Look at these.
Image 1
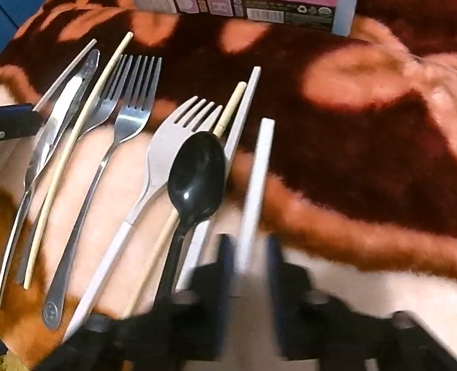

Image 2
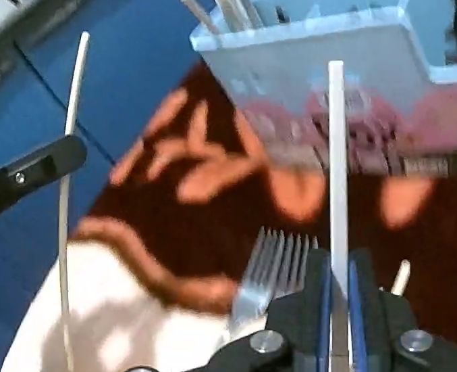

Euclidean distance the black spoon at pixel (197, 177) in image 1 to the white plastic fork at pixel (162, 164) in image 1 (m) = 0.03
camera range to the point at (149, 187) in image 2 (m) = 0.38
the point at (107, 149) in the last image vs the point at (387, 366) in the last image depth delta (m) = 0.73
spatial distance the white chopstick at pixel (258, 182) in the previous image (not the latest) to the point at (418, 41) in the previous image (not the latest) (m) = 0.18
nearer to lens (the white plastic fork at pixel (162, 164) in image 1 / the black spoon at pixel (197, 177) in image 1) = black spoon
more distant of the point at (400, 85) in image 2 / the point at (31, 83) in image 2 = point at (31, 83) in image 2
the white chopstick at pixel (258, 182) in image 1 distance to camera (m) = 0.13
